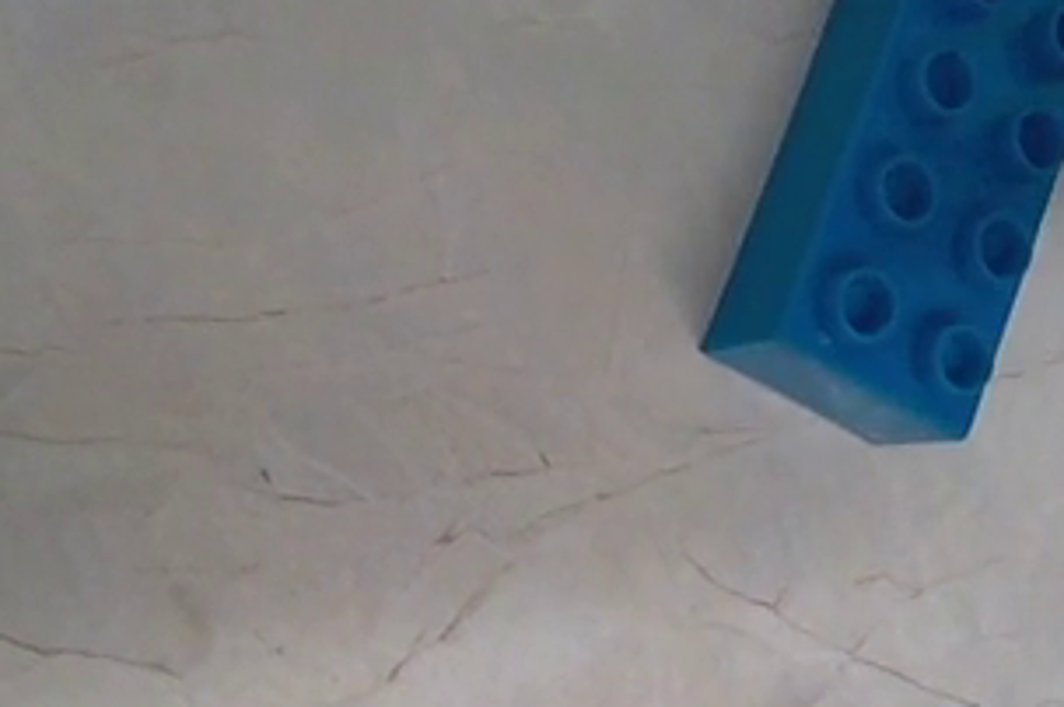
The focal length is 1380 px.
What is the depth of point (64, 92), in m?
0.162
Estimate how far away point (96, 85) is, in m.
0.163
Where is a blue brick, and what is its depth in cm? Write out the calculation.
Position in the image: (904, 204)
Edge pixels: (788, 130), (1037, 225)
Size in the image = √((1037 - 788)² + (225 - 130)²) = 267 px
Physical size ≈ 3.5 cm
Distance = focal length × physical size / size in the image = 1380 × 3.5 / 267 = 18.1 cm
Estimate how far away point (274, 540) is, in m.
0.169
